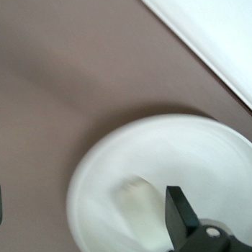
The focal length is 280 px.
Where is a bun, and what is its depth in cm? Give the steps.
Position in the image: (136, 197)
Edges: (127, 180), (164, 244)
Size in pixels = √((164 - 127)² + (244 - 180)²) = 74 px
True size ≈ 7.3 cm
Depth = focal length × true size / size in pixels = 280 × 7.3 / 74 = 27.6 cm
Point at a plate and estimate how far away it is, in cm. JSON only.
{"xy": [214, 158], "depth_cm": 27.3}
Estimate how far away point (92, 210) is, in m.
0.283
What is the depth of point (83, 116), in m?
0.276
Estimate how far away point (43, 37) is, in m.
0.257
